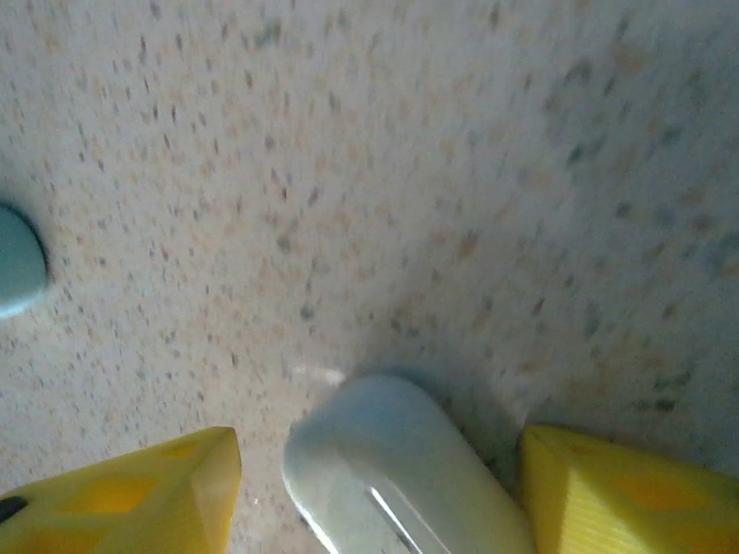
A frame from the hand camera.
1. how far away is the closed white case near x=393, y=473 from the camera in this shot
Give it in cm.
9.4 centimeters
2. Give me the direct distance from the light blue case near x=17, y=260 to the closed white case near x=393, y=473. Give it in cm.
13.9 centimeters
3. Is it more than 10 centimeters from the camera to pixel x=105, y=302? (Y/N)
Y
